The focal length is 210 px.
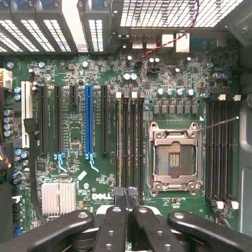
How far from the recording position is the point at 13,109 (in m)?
0.269

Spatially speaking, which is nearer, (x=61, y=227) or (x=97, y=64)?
(x=61, y=227)

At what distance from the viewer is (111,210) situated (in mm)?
110

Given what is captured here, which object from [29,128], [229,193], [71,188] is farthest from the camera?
[229,193]

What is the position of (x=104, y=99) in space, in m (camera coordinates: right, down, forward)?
(-0.030, -0.035, 0.277)

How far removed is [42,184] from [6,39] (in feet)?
0.605

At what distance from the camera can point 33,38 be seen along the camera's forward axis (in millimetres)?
220

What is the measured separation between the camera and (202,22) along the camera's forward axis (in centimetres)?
24.5

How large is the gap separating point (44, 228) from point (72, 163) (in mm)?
199

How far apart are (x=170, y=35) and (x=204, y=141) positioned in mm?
150

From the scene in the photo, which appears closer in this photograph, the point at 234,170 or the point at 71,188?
the point at 71,188

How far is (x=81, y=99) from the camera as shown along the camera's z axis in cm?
28.1

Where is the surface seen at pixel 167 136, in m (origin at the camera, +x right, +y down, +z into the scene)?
(0.056, 0.014, 0.287)

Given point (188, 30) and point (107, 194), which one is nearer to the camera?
point (188, 30)

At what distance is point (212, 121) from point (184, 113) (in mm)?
44

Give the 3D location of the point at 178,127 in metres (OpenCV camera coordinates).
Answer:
(0.073, 0.002, 0.294)

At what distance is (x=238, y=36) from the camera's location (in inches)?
9.61

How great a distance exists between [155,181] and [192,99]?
0.124 m

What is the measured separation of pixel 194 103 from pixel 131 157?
116mm

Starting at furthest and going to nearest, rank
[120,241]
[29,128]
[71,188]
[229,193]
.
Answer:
1. [229,193]
2. [71,188]
3. [29,128]
4. [120,241]

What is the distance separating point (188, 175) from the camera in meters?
0.293

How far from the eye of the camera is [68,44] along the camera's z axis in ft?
0.802

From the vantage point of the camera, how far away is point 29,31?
20.4 centimetres
